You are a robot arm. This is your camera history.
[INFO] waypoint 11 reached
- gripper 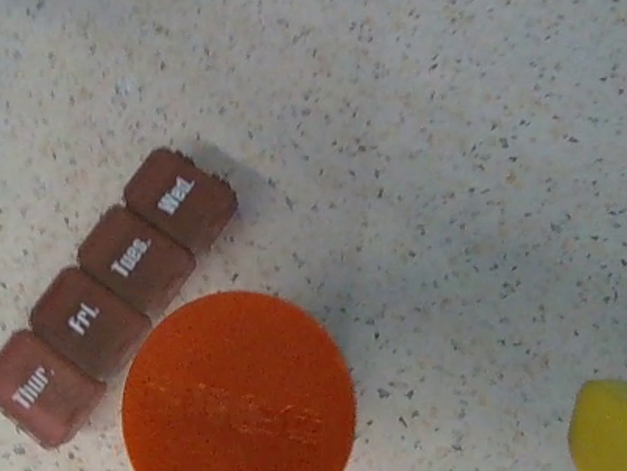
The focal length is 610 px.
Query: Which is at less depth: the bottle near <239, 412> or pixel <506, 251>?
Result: the bottle near <239, 412>
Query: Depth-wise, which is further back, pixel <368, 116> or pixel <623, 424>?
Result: pixel <368, 116>
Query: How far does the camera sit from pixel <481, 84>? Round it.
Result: 0.27 m
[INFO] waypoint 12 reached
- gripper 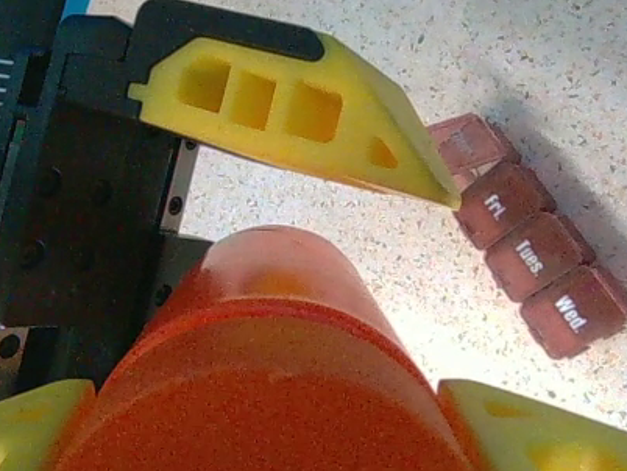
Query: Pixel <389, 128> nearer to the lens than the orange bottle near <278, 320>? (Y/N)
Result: N
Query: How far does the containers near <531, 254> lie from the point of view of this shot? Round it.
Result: 0.29 m
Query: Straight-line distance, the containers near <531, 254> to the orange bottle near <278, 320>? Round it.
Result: 0.23 m
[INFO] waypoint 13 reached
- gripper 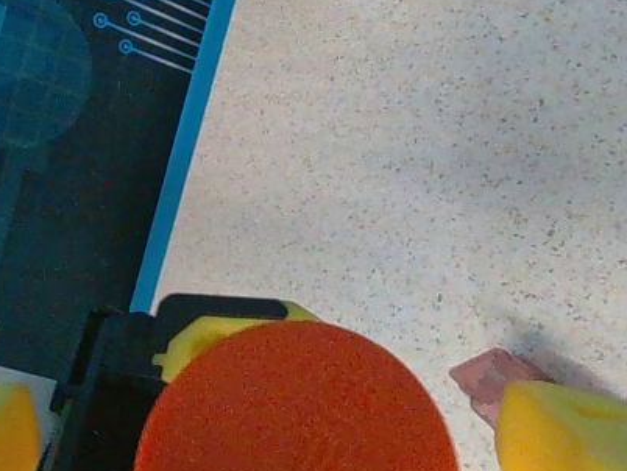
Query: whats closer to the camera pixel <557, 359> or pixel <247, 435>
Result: pixel <247, 435>
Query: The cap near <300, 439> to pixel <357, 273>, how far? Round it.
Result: 0.40 m
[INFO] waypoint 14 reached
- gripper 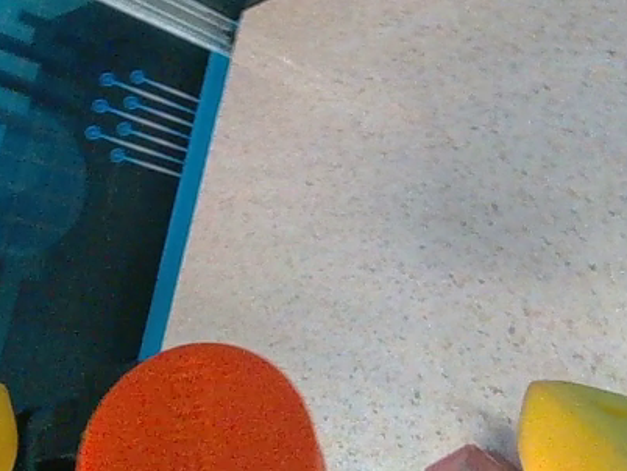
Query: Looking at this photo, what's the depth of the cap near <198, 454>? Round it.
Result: 0.13 m
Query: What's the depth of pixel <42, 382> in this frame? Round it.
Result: 0.73 m
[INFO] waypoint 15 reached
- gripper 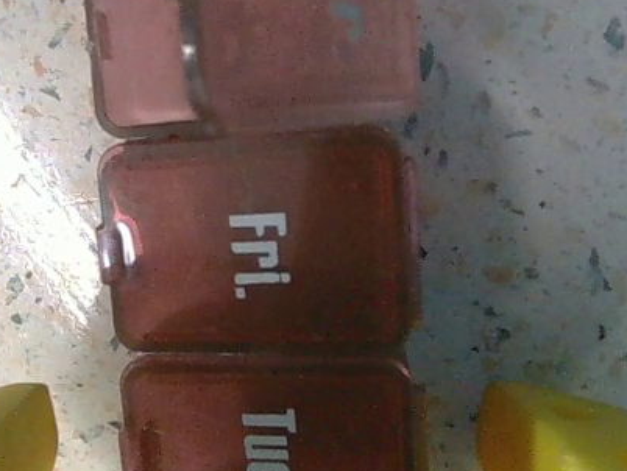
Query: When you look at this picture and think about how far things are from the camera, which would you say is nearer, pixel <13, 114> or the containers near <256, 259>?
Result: the containers near <256, 259>
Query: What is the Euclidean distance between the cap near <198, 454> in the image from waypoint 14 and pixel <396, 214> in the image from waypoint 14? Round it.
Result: 0.39 m
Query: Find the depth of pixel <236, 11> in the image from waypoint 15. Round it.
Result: 0.06 m
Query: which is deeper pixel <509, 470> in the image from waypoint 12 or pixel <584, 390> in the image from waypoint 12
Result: pixel <584, 390> in the image from waypoint 12
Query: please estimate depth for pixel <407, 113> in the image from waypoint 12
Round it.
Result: 0.12 m
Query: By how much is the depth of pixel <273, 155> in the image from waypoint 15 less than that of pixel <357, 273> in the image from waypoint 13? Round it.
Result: 0.41 m
